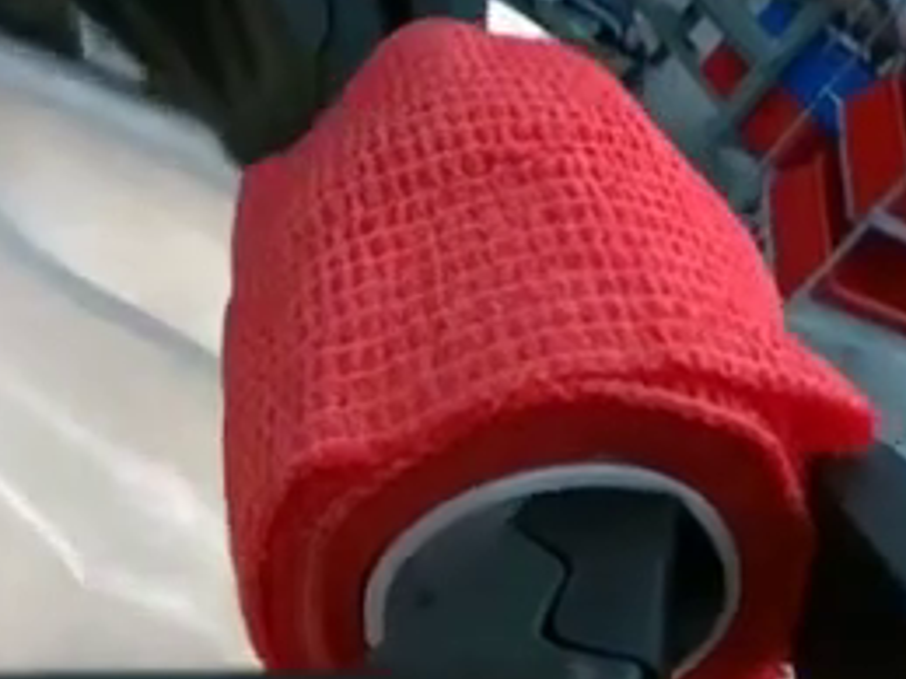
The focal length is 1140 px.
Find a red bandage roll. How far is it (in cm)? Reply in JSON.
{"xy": [501, 309], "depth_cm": 8.5}
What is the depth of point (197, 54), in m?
0.134
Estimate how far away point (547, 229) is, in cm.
9.2
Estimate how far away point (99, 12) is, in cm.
14.1
